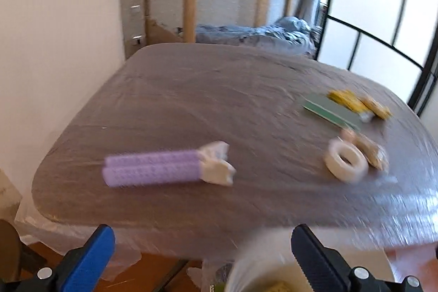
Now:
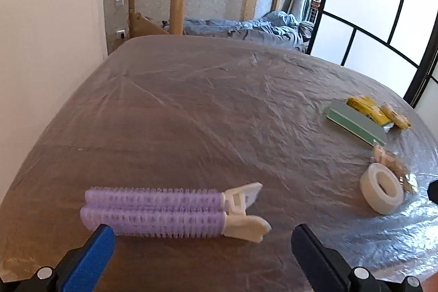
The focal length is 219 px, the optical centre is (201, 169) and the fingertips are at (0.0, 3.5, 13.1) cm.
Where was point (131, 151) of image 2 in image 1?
[141, 129]
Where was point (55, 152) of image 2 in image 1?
[85, 129]
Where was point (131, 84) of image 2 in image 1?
[144, 83]
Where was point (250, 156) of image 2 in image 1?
[228, 132]
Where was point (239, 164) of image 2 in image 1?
[219, 137]
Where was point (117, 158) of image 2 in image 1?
[130, 133]
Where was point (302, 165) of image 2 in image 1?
[271, 140]
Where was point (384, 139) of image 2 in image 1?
[359, 125]
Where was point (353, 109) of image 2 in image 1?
[331, 101]
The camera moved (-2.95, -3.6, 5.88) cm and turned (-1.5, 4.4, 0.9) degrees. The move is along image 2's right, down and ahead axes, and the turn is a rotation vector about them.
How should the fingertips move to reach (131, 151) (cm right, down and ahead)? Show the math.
In image 1: (141, 129)
Lens distortion: too large to triangulate
Depth ≈ 17.0 cm
Right of the camera ≈ -5.6 cm
Down from the camera ≈ -1.5 cm
Offset = (right, down, depth) − fingertips = (-5.6, -1.5, 17.0) − (0.0, 3.5, 13.1) = (-5.6, -5.0, 3.9) cm
Between the fingers? no
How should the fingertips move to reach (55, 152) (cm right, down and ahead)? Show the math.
In image 1: (85, 129)
Lens distortion: too large to triangulate
Depth ≈ 16.2 cm
Right of the camera ≈ -12.9 cm
Down from the camera ≈ -1.6 cm
Offset = (right, down, depth) − fingertips = (-12.9, -1.6, 16.2) − (0.0, 3.5, 13.1) = (-12.9, -5.1, 3.1) cm
Between the fingers? no
